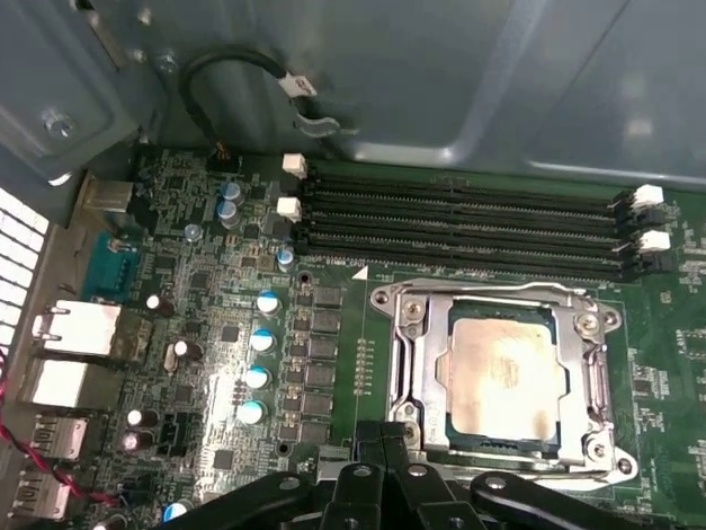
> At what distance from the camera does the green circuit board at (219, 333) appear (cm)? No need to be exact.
Around 18 centimeters
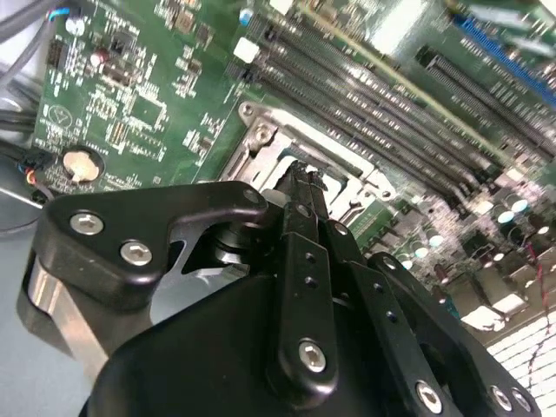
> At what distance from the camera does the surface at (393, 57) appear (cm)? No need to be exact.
Around 16 centimeters
